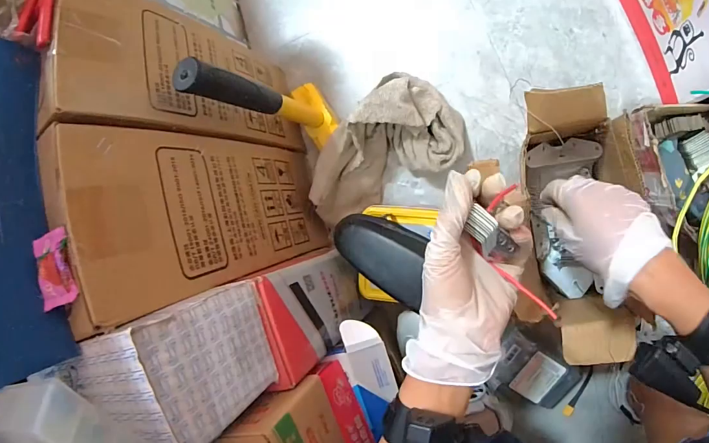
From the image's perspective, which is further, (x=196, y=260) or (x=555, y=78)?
(x=555, y=78)

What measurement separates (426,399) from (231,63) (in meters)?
0.41

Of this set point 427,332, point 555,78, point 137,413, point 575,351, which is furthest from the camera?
point 555,78

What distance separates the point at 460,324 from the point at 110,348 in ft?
0.76

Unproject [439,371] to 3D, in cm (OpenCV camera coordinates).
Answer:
(5.9, 10.4, 25.9)

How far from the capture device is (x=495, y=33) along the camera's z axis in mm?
503

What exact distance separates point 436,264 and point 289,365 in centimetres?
15.8

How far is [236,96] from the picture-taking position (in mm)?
355

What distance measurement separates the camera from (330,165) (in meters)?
0.52

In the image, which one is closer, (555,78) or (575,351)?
(575,351)

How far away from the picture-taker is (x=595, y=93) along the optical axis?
0.31 meters

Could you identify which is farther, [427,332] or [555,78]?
[555,78]

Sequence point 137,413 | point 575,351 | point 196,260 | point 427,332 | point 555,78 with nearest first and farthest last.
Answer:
point 137,413
point 427,332
point 196,260
point 575,351
point 555,78

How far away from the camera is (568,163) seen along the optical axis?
0.41m

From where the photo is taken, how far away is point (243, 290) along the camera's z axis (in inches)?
12.12

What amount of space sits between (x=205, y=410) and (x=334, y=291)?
0.22 meters

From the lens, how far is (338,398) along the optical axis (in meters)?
0.36

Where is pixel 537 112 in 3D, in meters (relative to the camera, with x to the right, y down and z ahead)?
(0.171, -0.110, 0.342)

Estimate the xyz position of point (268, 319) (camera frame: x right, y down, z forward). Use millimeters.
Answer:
(-72, 79, 318)

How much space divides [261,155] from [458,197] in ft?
0.94

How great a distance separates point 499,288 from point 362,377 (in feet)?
0.61

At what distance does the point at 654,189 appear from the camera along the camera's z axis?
0.40 m

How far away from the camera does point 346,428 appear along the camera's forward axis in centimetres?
34.9
